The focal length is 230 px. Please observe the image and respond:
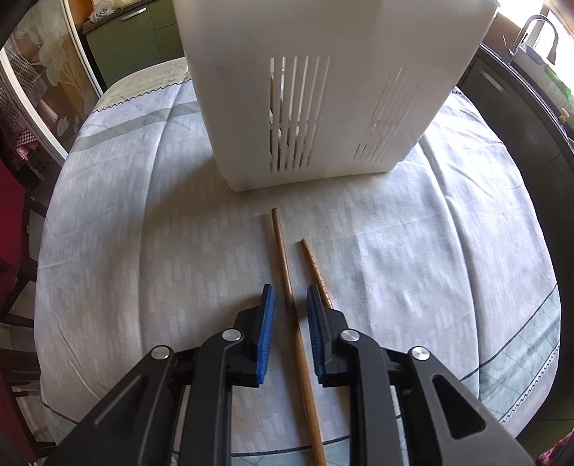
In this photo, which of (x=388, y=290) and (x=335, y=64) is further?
(x=388, y=290)

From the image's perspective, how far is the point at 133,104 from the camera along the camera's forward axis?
0.197 meters

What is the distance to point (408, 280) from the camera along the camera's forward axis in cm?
13.6

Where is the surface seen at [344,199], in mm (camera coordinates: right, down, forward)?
(39, -23, 155)

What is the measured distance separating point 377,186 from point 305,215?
6.2cm

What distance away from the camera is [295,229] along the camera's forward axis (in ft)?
0.477

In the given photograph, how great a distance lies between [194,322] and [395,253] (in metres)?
0.135

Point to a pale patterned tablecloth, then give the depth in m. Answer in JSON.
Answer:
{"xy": [142, 253], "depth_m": 0.134}

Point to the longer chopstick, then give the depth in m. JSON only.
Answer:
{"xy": [280, 249], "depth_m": 0.137}

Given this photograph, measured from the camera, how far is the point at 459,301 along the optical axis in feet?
0.431

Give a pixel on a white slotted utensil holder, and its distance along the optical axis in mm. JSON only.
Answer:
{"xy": [329, 84], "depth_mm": 82}

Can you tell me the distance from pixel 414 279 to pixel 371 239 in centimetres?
4.2

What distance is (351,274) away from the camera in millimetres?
136

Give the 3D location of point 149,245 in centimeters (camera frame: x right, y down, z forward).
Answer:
(-9.3, 0.8, 13.6)

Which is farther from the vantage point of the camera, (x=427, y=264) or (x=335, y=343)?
(x=427, y=264)

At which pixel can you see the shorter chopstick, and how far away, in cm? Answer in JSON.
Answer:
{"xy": [312, 264], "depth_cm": 13.6}

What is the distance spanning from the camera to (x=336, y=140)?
0.120 metres

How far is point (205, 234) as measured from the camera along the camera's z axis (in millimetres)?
141

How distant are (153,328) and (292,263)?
0.097 meters

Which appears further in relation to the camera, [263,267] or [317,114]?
[263,267]

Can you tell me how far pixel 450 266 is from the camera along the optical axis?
0.141 metres
